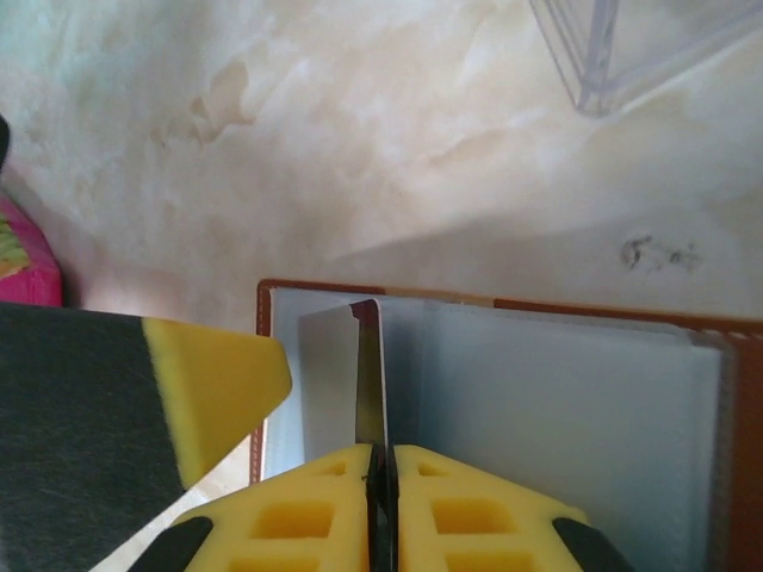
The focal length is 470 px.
Move the jaws to point at the thin dark card located at <371, 359>: how far each way? Tell me briefly.
=> That's 0.3cm to the left and 0.5cm up.
pointing at the open card holder located at <745, 395>: required horizontal and vertical move
Tell me briefly.
=> Correction is 6.3cm to the right and 2.0cm up.
From this vantage point, how far off is the open card holder located at <745, 395>? Tell me briefly.
=> Roughly 8.2cm.
depth of the thin dark card located at <371, 359>
Tell me briefly.
=> That's 11.9cm.
